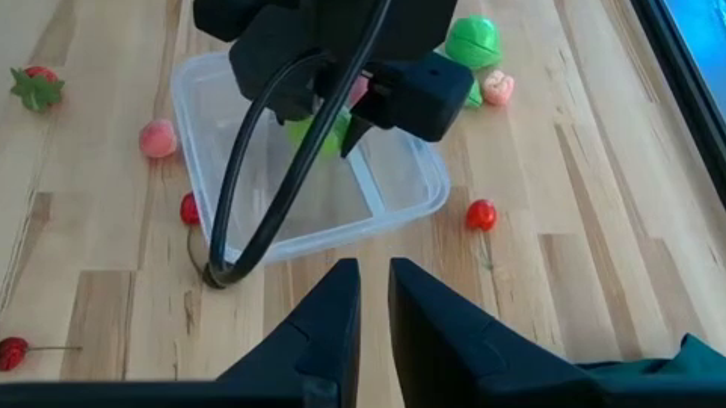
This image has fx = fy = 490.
In the robot's wrist image, does the tool tip move up or down to aim at the green pc @ 473,38? -> I'd say up.
Check the distance from my fingertips to the strawberry @ 33,88. Report lengths in cm. -> 39.9 cm away.
In which direction and by how much should the end effector translate sideways to align with the green pc @ 473,38? Report lengths in cm. -> I'd say 12.2 cm to the right.
Report the distance the green pc @ 473,38 lies ahead of the fingertips along the gripper's heading. Report lengths in cm. -> It's 38.1 cm.
